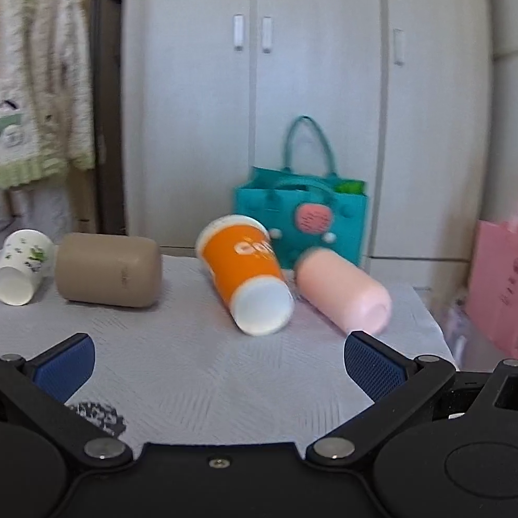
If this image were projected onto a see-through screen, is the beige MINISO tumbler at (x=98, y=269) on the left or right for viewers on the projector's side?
left
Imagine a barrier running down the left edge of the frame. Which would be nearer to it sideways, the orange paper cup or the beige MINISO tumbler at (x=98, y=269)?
the beige MINISO tumbler
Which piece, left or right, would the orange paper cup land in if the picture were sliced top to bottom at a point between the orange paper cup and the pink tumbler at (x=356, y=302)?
left
